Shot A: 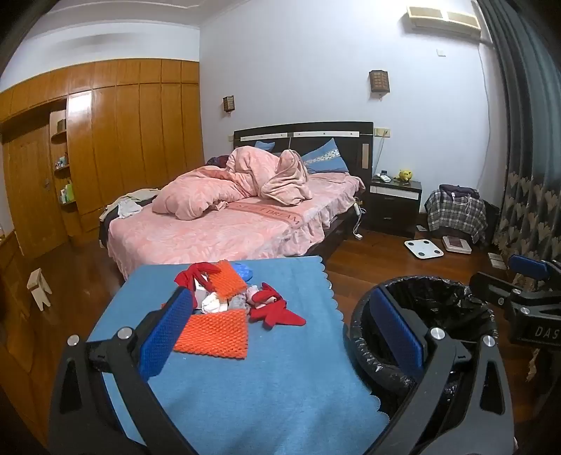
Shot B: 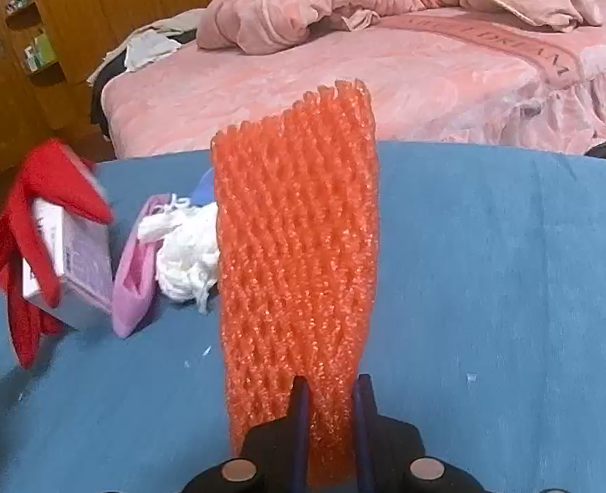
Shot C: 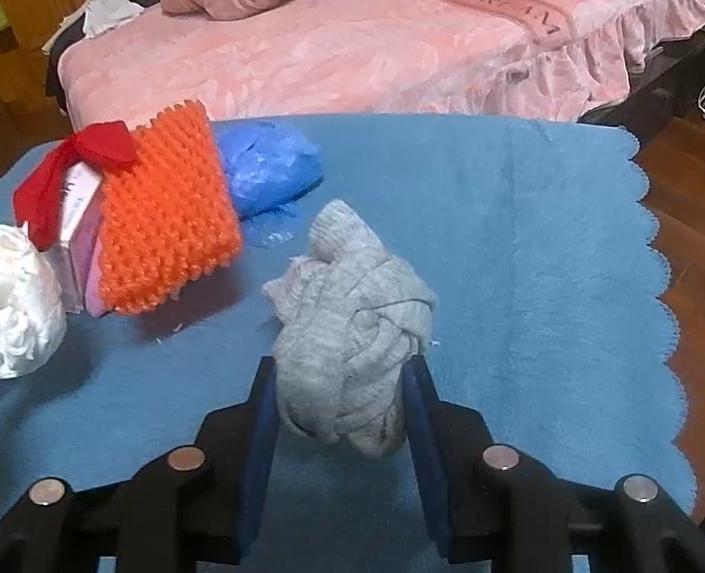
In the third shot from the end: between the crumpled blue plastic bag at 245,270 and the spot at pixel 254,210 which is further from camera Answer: spot at pixel 254,210
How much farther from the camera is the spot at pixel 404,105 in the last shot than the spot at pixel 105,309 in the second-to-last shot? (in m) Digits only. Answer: 0.34
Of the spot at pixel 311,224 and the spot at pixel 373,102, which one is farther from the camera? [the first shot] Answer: spot at pixel 373,102
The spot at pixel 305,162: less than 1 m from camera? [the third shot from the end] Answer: No.
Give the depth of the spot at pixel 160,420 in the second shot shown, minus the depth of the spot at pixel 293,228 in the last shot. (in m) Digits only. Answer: -0.08
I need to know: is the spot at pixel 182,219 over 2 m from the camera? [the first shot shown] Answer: No.
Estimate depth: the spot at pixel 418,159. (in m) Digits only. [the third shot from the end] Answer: 1.73
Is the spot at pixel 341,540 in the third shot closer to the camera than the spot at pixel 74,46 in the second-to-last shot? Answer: Yes.
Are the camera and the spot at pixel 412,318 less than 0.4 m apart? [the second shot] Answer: Yes.
